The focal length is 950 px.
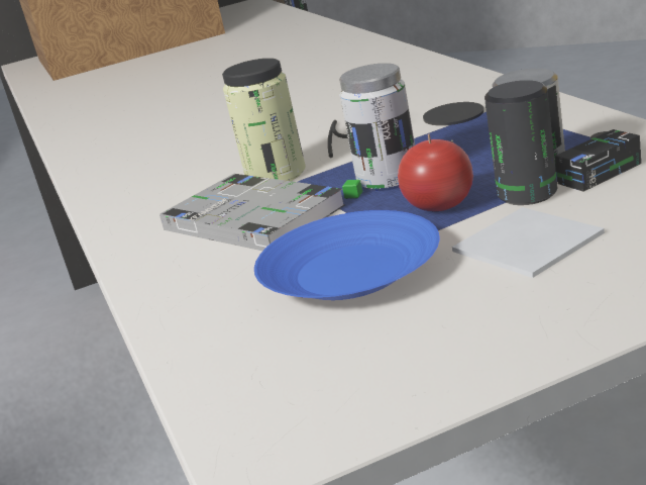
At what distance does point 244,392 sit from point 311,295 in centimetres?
14.8

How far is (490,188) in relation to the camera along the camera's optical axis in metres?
1.089

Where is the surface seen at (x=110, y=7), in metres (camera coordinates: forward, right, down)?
(2.083, -0.462, -0.510)

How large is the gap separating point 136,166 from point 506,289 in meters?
0.726

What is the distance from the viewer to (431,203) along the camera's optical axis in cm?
102.9

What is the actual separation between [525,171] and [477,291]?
19.0cm

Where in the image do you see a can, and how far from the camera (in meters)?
(521, 141), 0.994 meters

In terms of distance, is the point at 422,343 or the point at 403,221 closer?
the point at 422,343

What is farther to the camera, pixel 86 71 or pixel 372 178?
pixel 86 71

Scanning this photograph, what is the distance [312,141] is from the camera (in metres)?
1.366

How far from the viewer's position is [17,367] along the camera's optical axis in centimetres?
228.8

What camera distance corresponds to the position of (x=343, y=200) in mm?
1143

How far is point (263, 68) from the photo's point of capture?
118.4 cm

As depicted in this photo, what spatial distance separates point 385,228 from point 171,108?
2.567 ft

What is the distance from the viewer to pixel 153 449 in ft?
6.131

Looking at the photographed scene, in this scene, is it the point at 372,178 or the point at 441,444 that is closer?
the point at 441,444

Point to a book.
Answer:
[250, 210]

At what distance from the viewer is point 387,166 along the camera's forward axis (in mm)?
1126

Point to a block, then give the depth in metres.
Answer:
(352, 189), 1.136 metres

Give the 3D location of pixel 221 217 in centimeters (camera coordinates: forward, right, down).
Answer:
(111.1, -11.8, -2.9)

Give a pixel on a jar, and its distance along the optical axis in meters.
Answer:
(263,119), 1.192 meters
